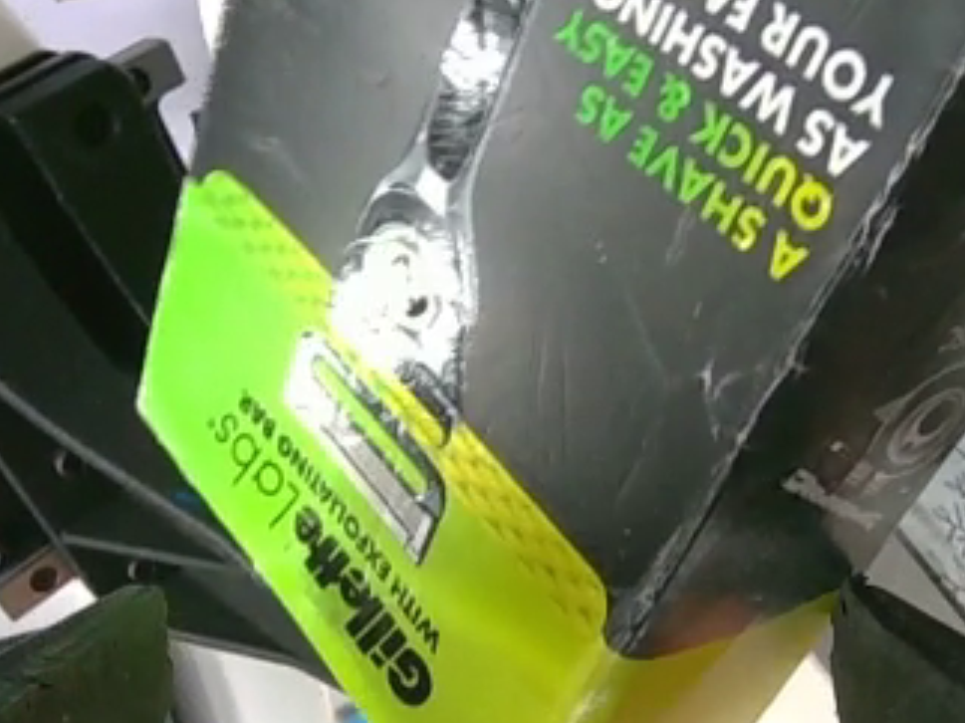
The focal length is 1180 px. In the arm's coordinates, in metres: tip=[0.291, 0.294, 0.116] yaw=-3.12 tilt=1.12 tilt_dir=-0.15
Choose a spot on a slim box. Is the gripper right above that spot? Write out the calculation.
Slim box: at (685, 85)
Where the gripper would land: (500, 609)
Error right in the picture ≈ 0.009 m
Error up in the picture ≈ 0.070 m
Picture right, in the arm's axes = (cos(yaw), sin(yaw)) = (cos(-3.12), sin(-3.12)) = (-1.000, -0.022)
Picture up, in the arm's axes = (-sin(yaw), cos(yaw)) = (0.022, -1.000)
Move = error right * picture right + error up * picture up = 0.009 * (-1.000, -0.022) + 0.070 * (0.022, -1.000) = (-0.007, -0.070) m
Target = tip + move = (0.291, 0.294) + (-0.007, -0.070) = (0.284, 0.224) m
Length of the move = sqrt((-0.007)^2 + (-0.070)^2) = 0.070 m
Lined up (within 0.02 m)? 0.070 >= 0.02, so no
